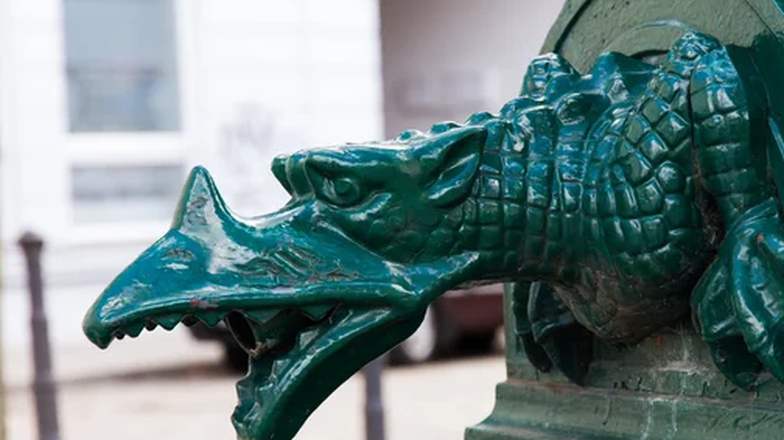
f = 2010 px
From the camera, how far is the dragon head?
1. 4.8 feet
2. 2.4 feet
1
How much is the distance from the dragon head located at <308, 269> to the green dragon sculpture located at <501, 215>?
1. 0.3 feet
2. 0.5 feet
2
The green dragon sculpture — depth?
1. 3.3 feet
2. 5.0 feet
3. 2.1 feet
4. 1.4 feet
2
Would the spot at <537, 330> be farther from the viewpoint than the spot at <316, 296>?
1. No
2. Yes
2
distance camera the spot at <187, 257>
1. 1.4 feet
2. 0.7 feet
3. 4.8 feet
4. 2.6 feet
3
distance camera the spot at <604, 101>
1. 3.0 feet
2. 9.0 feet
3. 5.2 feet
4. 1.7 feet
3
